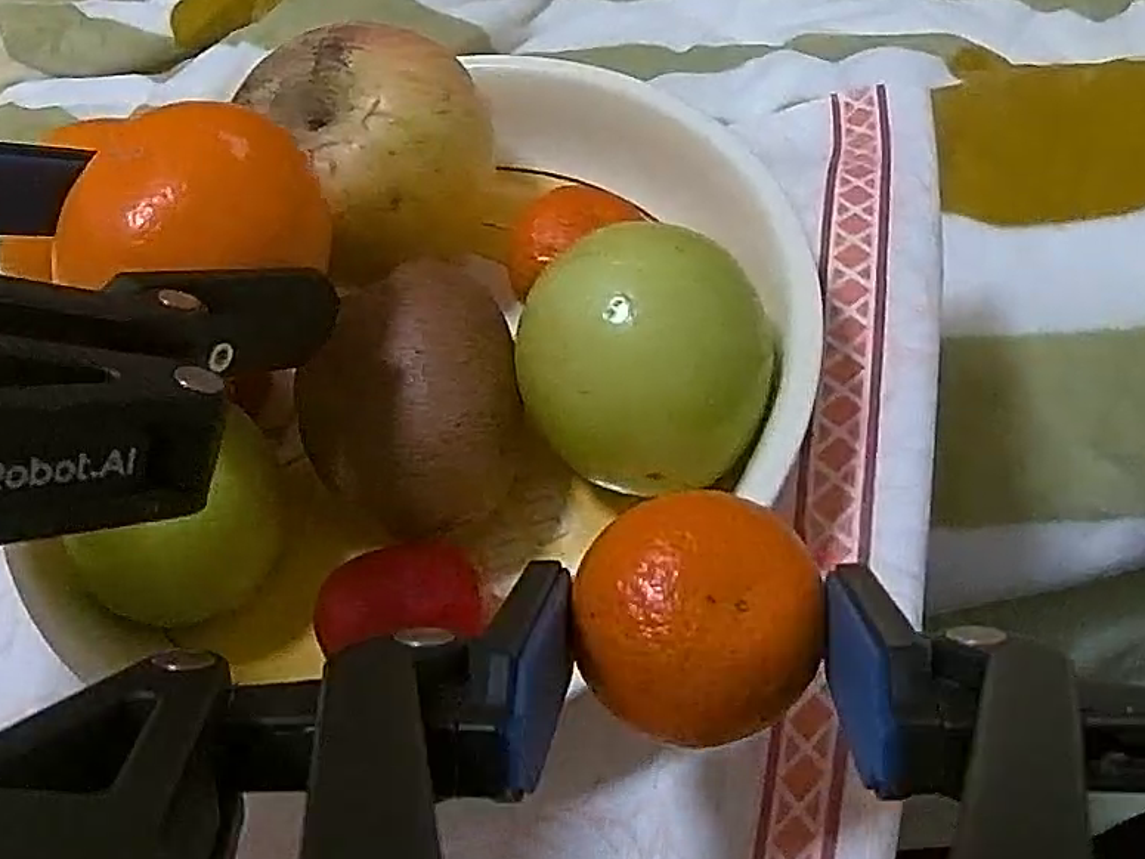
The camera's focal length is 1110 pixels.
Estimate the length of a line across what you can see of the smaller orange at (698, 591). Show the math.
Actual span ≈ 3.3 cm
Opposite edges: (698, 491), (698, 747)
Apparent span = 747 − 491 = 256 px
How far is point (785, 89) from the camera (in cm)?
54.2
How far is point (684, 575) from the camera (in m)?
0.132
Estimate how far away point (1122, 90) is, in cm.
44.7
